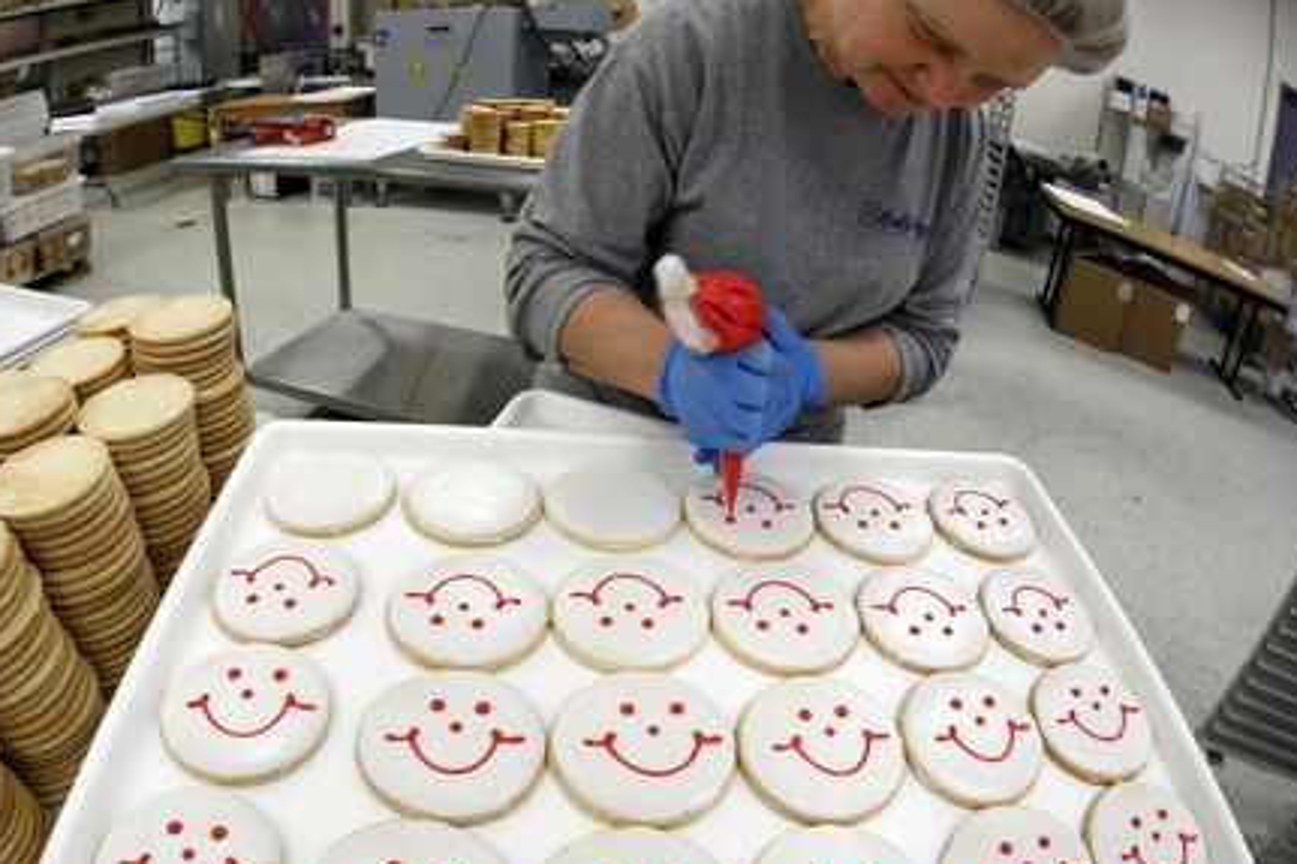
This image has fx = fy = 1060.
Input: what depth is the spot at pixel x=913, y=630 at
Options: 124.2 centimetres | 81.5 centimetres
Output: 81.5 centimetres
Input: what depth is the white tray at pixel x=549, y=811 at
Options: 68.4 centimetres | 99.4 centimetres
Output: 68.4 centimetres
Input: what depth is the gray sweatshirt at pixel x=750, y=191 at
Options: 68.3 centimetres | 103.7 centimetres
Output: 103.7 centimetres
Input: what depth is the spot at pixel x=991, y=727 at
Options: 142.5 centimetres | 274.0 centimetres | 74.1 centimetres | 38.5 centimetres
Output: 74.1 centimetres
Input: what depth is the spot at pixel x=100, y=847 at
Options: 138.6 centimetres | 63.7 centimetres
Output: 63.7 centimetres
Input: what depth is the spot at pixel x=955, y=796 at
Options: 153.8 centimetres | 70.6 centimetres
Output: 70.6 centimetres
